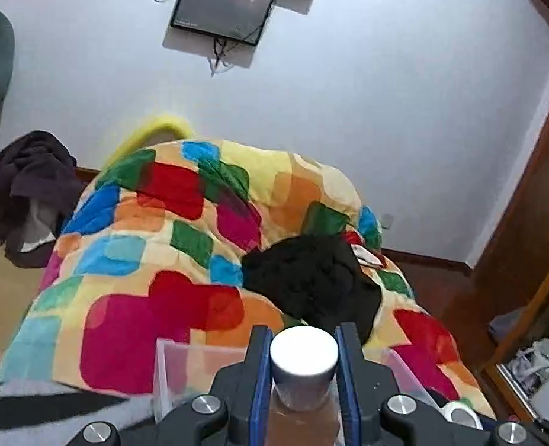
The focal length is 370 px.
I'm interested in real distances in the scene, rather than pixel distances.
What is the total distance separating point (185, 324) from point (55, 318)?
197mm

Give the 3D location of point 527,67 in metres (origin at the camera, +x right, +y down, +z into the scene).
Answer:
(1.577, -1.032, 1.752)

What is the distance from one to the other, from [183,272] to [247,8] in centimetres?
124.0

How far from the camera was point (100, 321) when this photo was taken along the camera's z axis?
1.445 ft

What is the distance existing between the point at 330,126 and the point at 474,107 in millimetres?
921

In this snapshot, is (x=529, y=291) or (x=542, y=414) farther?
(x=529, y=291)

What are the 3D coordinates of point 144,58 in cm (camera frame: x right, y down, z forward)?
(-59.2, -73.7, 144.6)

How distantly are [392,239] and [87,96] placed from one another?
192.6 centimetres

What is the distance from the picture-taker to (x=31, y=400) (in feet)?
0.812

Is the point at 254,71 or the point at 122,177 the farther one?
the point at 254,71

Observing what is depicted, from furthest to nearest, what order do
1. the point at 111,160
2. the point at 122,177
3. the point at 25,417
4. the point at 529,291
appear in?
the point at 529,291, the point at 111,160, the point at 122,177, the point at 25,417

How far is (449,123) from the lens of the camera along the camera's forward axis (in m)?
1.876

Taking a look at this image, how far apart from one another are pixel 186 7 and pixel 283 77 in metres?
0.567

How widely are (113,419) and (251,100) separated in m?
1.569

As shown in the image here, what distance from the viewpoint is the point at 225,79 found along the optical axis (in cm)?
157.1

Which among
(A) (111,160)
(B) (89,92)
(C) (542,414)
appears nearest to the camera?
(C) (542,414)

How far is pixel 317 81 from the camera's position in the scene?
5.421 ft

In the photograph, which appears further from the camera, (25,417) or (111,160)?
(111,160)

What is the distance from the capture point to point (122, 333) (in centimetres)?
43.7

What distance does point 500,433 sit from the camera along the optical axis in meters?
0.056

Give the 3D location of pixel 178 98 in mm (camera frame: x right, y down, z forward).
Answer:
(-448, -574, 1574)

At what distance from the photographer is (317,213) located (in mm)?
970

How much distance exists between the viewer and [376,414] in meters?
0.070
